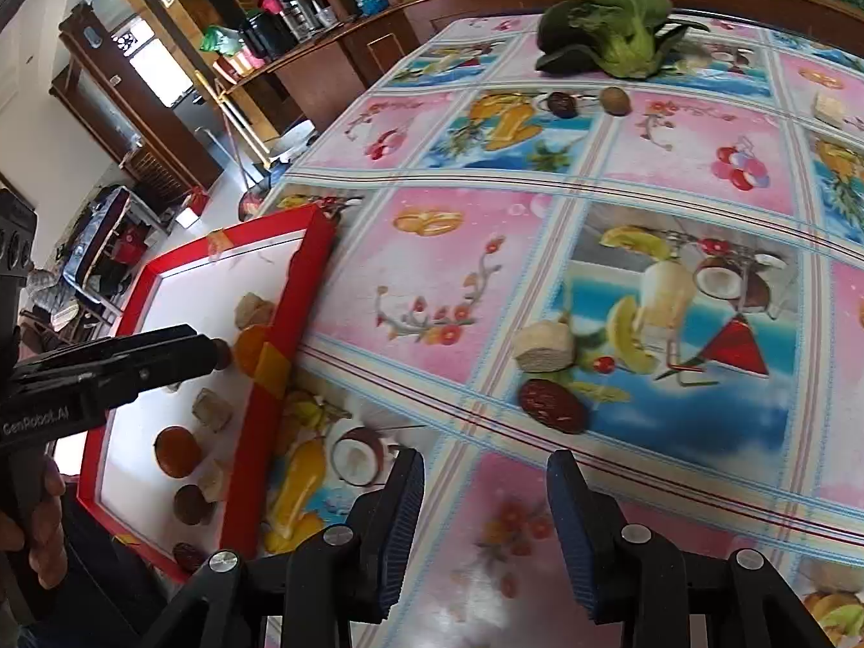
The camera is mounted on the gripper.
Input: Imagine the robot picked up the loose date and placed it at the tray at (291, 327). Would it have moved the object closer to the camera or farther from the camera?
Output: farther
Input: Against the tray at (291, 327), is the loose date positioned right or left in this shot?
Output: right
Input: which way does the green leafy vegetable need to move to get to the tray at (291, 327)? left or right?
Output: left
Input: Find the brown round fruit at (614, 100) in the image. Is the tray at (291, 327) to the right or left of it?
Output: left
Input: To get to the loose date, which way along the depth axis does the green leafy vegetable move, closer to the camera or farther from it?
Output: closer
